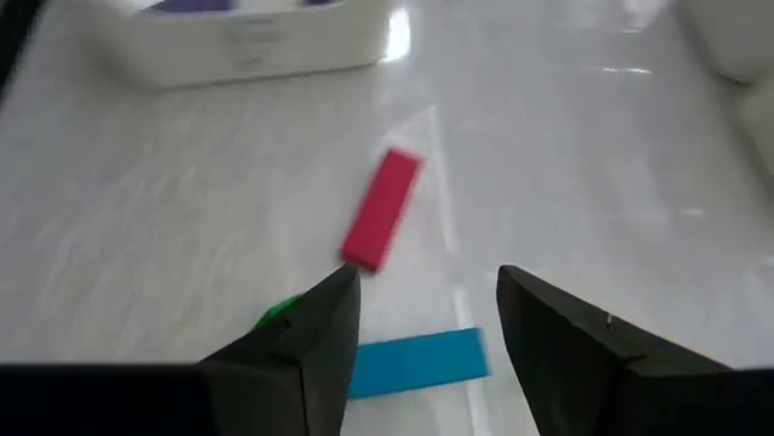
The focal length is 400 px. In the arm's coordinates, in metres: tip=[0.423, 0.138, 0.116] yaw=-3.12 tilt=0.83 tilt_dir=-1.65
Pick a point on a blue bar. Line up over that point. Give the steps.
Blue bar: pixel (416, 361)
Going straight down, the gripper lands at: (385, 343)
Gap right in the image ≈ 0.016 m
Gap up in the image ≈ -0.008 m
Image right, in the arm's axes = (cos(yaw), sin(yaw)) = (cos(-3.12), sin(-3.12)) = (-1.000, -0.022)
Image up, in the arm's axes = (-sin(yaw), cos(yaw)) = (0.022, -1.000)
Move = gap right × image right + gap up × image up = 0.016 × (-1.000, -0.022) + (-0.008) × (0.022, -1.000) = (-0.016, 0.008) m
Goal = tip + move = (0.423, 0.138) + (-0.016, 0.008) = (0.407, 0.146) m
Length of the move = √((-0.016)² + 0.008²) = 0.018 m
Lined up to begin with (within 0.02 m)? 0.018 < 0.02, so yes
